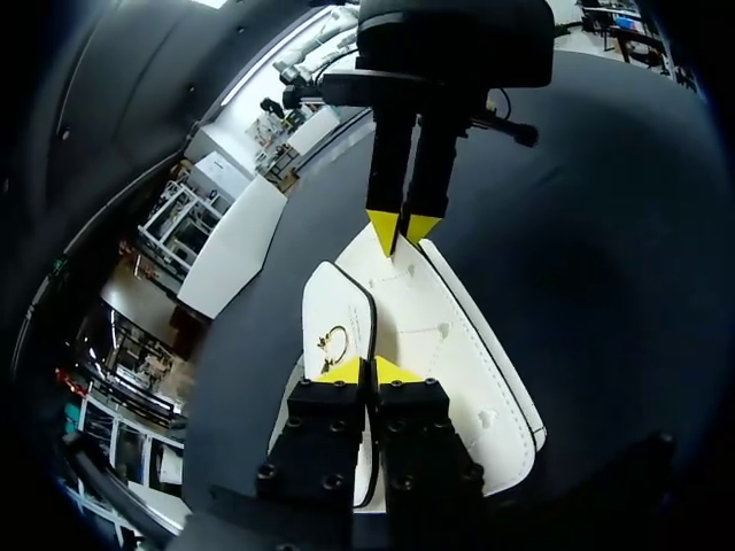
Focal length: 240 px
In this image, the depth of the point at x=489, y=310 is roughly 158 mm.
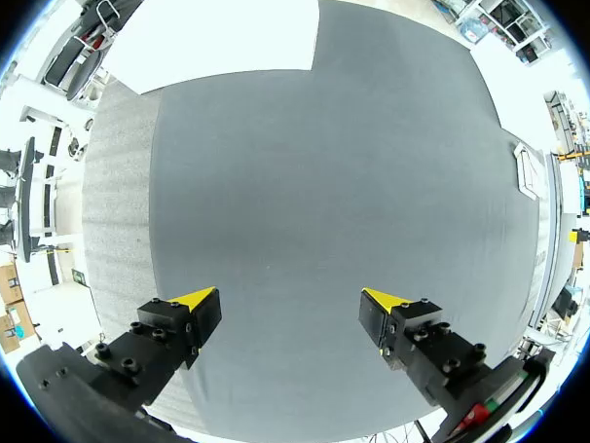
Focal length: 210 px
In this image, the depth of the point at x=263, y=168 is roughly 313 mm.
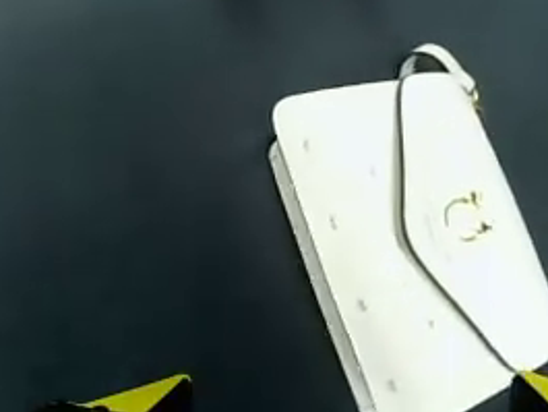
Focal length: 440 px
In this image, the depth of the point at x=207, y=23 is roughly 336 mm.
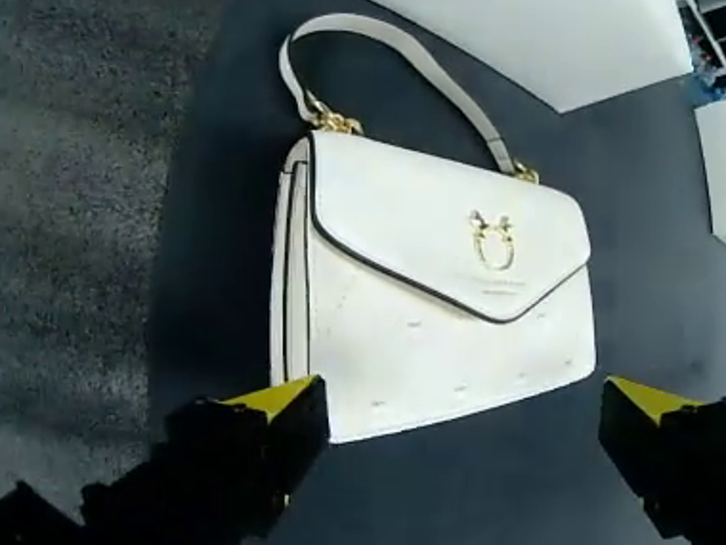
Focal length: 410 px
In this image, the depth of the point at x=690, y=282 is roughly 507 mm.
